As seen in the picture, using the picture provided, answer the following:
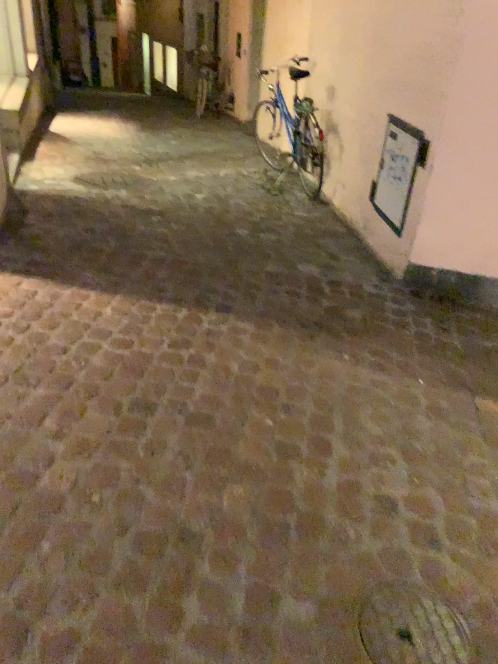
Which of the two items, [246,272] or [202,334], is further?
[246,272]

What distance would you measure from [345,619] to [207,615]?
1.11 feet

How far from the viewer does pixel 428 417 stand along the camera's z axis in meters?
2.06

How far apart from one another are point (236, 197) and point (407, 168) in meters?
1.84

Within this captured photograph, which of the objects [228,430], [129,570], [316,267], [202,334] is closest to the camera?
[129,570]

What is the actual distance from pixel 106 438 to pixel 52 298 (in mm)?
1011

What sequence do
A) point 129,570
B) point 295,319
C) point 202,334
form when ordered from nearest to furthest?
point 129,570
point 202,334
point 295,319

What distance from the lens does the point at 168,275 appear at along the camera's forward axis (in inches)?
114

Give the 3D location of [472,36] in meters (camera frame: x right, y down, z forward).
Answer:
(0.99, -1.27, 2.42)

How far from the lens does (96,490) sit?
1.59 m

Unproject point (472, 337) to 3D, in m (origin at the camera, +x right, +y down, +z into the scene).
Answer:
(1.06, 0.06, 2.60)

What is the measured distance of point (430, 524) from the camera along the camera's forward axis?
1.63 metres

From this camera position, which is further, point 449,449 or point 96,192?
point 96,192

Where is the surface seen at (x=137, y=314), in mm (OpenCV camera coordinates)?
(-501, -50, 2488)

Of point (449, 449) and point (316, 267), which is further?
point (316, 267)

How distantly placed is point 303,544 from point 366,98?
116 inches

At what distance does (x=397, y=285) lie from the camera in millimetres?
3010

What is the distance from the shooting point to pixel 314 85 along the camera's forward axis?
487 centimetres

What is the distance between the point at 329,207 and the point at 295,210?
265 millimetres

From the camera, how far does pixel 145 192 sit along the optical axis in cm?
438

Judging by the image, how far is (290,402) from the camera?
6.72 ft

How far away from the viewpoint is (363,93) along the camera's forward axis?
3.57 metres

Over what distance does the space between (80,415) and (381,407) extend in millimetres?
1094
